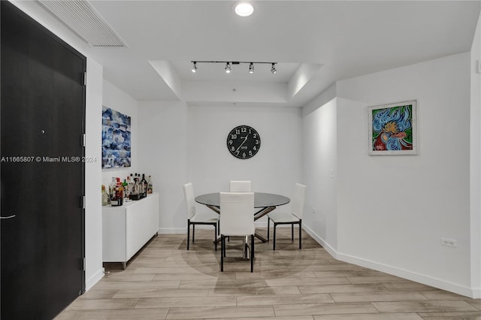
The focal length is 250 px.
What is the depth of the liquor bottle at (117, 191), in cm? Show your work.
Edge pixels: (117, 177), (116, 206)
Real size ≈ 35.4 cm
Size in the image = √((117 - 116)² + (206 - 177)²) = 29 px
Distance = focal length · real size / size in the image = 250 · 35.4 / 29 = 305.2 cm
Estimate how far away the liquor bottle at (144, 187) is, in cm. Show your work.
Edge pixels: (143, 173), (145, 197)
Real size ≈ 37.0 cm
Size in the image = √((145 - 143)² + (197 - 173)²) = 24 px
Distance = focal length · real size / size in the image = 250 · 37.0 / 24 = 385.4 cm
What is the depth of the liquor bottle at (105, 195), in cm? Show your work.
Edge pixels: (104, 184), (104, 205)
Real size ≈ 26.1 cm
Size in the image = 205 - 184 = 21 px
Distance = focal length · real size / size in the image = 250 · 26.1 / 21 = 310.7 cm
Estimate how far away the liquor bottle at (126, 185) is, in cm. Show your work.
Edge pixels: (126, 176), (126, 197)
Real size ≈ 31.0 cm
Size in the image = 197 - 176 = 21 px
Distance = focal length · real size / size in the image = 250 · 31.0 / 21 = 369.0 cm
